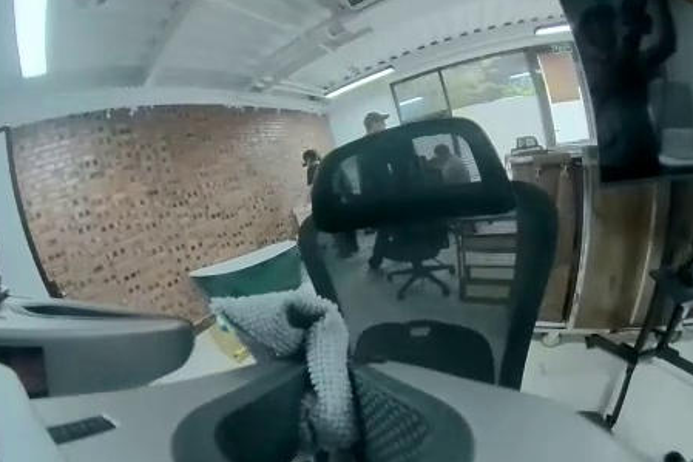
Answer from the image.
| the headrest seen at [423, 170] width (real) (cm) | 16.4 |
